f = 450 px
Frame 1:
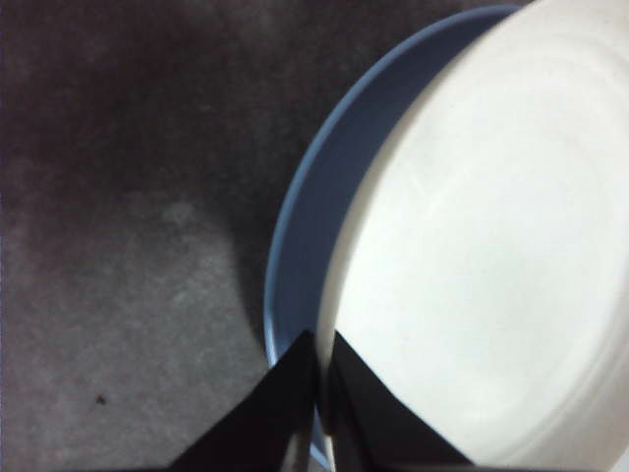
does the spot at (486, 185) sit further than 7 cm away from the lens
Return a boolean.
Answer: True
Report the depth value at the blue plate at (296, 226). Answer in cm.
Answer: 16.4 cm.
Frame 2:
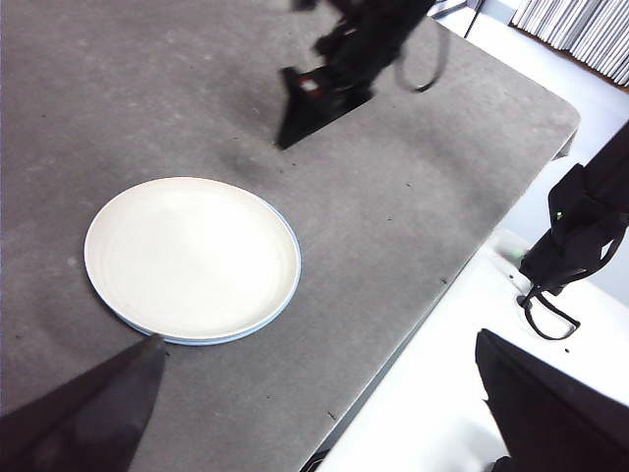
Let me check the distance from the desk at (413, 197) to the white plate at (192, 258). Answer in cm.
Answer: 31.4 cm.
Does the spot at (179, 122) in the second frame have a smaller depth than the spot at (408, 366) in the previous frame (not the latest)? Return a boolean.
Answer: False
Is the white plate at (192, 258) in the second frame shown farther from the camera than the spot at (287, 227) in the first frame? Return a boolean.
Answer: True
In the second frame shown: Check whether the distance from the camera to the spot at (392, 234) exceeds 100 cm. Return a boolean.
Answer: False
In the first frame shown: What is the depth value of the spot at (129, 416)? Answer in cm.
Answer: 15.9 cm.
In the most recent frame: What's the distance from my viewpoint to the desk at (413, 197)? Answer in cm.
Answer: 62.1 cm.
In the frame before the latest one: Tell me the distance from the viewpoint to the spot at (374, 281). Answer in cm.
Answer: 14.7 cm.
